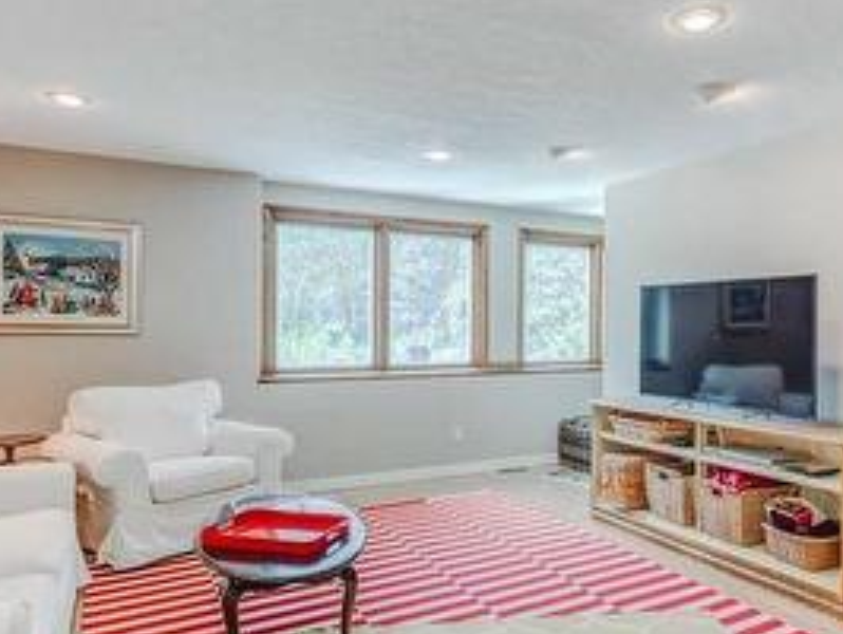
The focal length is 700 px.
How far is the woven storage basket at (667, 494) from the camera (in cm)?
375.2
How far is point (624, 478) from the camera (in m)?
4.066
